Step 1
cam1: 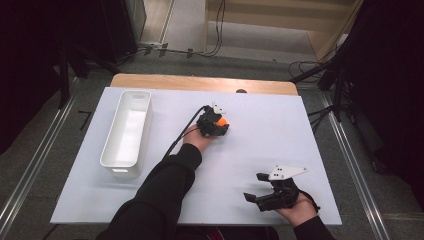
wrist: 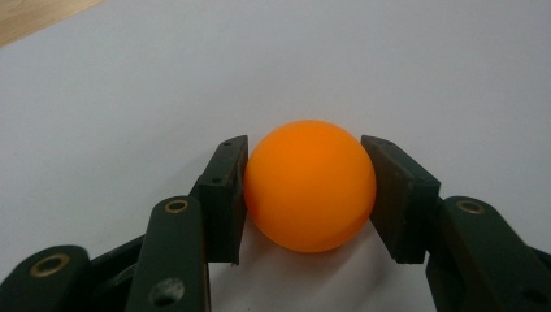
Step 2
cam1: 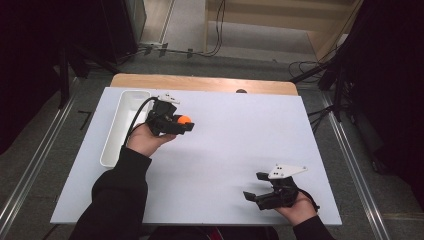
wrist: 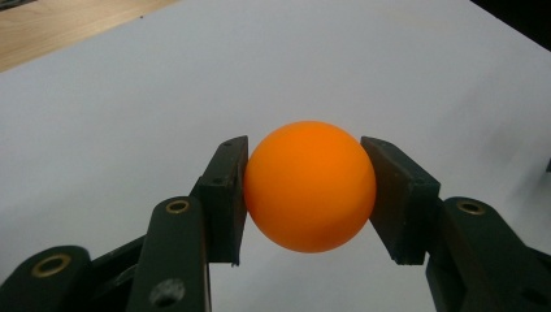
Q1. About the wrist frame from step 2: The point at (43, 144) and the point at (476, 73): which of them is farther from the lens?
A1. the point at (476, 73)

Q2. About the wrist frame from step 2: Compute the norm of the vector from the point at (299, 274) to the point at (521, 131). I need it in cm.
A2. ~29.0 cm

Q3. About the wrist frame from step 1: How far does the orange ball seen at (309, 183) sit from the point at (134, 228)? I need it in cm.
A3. ~7.1 cm

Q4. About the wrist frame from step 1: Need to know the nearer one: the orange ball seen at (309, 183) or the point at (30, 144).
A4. the orange ball seen at (309, 183)

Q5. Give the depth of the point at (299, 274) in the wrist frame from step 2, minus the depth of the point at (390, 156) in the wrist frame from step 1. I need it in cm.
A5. 12.4 cm

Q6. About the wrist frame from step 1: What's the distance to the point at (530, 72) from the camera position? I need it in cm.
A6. ~13.6 cm

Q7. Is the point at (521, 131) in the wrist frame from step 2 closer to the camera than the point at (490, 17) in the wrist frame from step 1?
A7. nope

